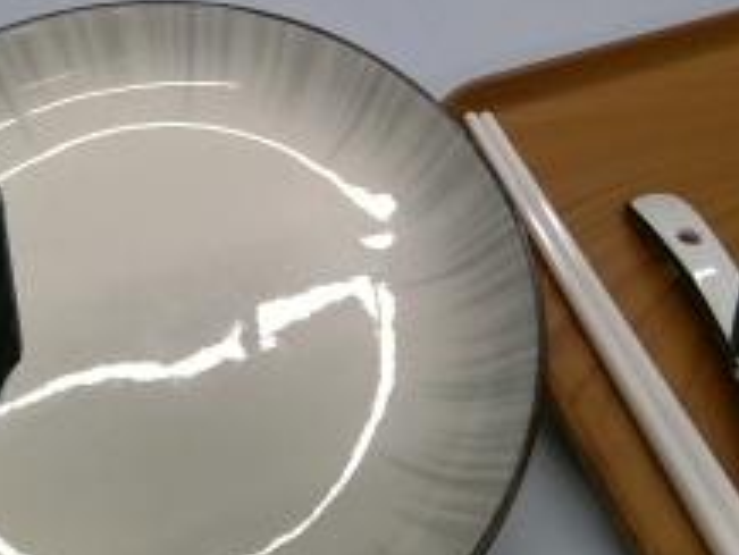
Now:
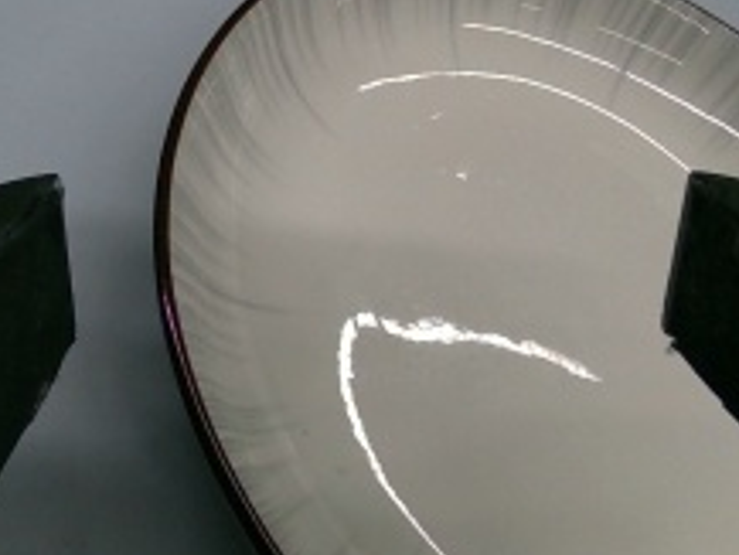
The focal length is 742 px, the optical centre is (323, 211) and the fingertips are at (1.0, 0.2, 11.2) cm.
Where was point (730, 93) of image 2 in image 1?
[279, 64]
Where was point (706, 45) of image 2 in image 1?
[242, 32]
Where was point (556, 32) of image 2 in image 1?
[115, 75]
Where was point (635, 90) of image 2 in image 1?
[205, 95]
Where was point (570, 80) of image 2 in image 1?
[145, 112]
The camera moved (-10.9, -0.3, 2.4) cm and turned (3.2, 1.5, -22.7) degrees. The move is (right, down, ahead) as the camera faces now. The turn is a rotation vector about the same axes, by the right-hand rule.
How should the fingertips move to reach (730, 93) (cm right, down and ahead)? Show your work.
In image 1: (279, 64)
Lens distortion: small
Without the rotation = (279, 64) rotated by (-3.2, -1.5, 22.7) degrees = (312, 96)
Shift in x = 312 - 730 = -418 px
Pixels from centre = 312 - 323 = -11 px
Depth = (focal length · move right - pixels from centre · move ahead) / shift = (742 · (-10.9) - (-11) · 2.4) / (-418) = (-8087.8 - (-26.4)) / (-418) = -8061.4 / (-418) = 19.3 cm
Right of the camera = (x - centre x) · depth / focal length = (730 - 323) · 19.3 / 742 = 10.6 cm
Down from the camera = (y - centre y) · depth / focal length = (93 - 211) · 19.3 / 742 = -3.1 cm
Offset = (right, down, depth) - fingertips = (10.6, -3.1, 19.3) - (1.0, 0.2, 11.2) = (9.6, -3.3, 8.1) cm
Would the fingertips close on that exact spot? no
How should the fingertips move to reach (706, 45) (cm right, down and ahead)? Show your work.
In image 1: (242, 32)
Lens distortion: small
Without the rotation = (242, 32) rotated by (-3.2, -1.5, 22.7) degrees = (291, 53)
Shift in x = 291 - 706 = -415 px
Pixels from centre = 291 - 323 = -32 px
Depth = (focal length · move right - pixels from centre · move ahead) / shift = (742 · (-10.9) - (-32) · 2.4) / (-415) = (-8087.8 - (-76.8)) / (-415) = -8011 / (-415) = 19.3 cm
Right of the camera = (x - centre x) · depth / focal length = (706 - 323) · 19.3 / 742 = 10.0 cm
Down from the camera = (y - centre y) · depth / focal length = (45 - 211) · 19.3 / 742 = -4.3 cm
Offset = (right, down, depth) - fingertips = (10.0, -4.3, 19.3) - (1.0, 0.2, 11.2) = (9.0, -4.5, 8.1) cm
Would the fingertips close on that exact spot? no
